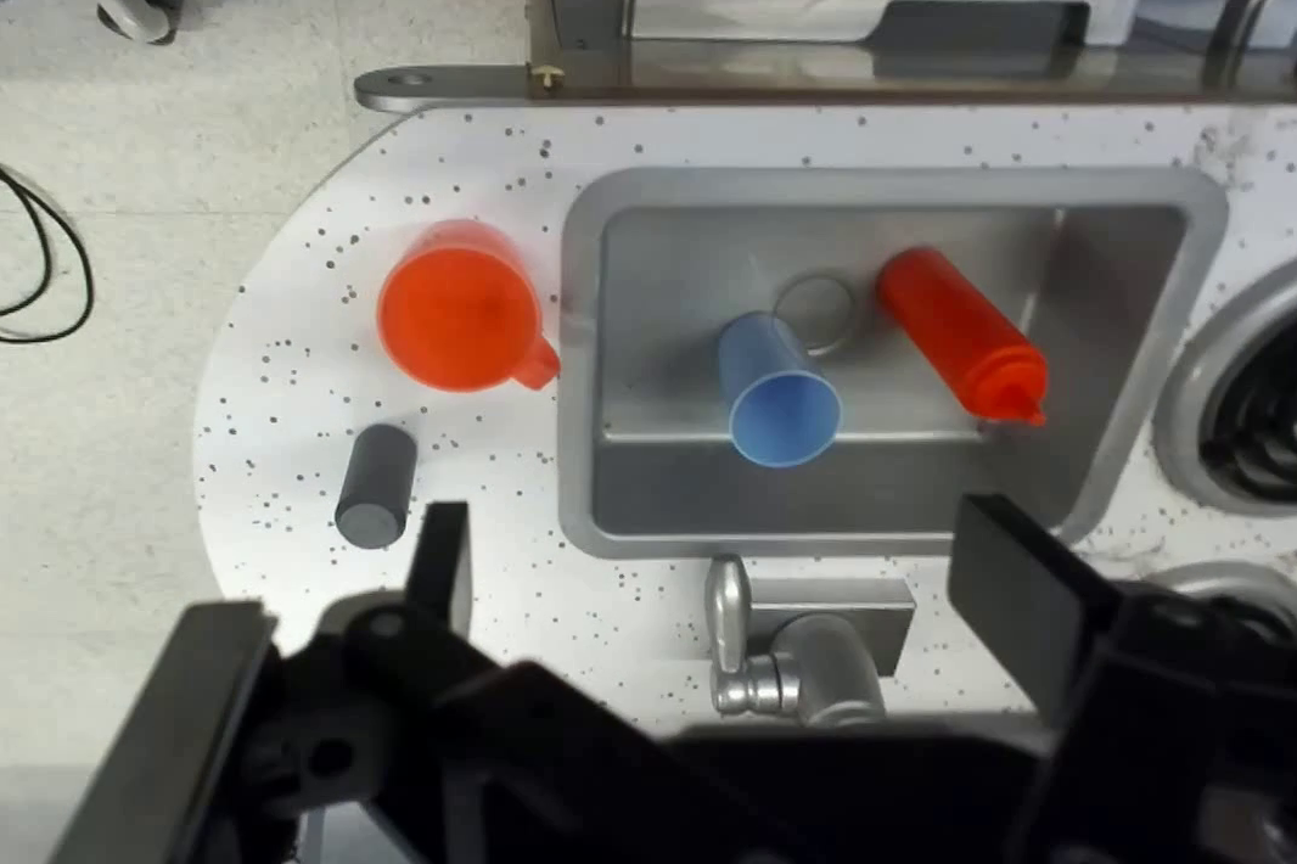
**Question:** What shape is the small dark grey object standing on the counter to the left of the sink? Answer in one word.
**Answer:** Cylinder

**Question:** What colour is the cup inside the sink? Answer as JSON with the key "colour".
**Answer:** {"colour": "blue"}

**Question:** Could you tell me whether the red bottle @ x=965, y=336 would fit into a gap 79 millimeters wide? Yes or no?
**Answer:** Yes

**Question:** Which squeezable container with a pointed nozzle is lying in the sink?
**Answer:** The red squeeze bottle

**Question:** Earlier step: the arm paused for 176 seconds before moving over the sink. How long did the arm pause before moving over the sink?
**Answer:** The arm paused for 176 seconds.

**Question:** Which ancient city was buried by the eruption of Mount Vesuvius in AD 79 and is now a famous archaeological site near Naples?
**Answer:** The city was Pompeii.

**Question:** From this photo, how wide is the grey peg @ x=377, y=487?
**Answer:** Around 26 millimeters

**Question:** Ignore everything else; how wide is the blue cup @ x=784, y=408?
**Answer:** Around 44 millimeters

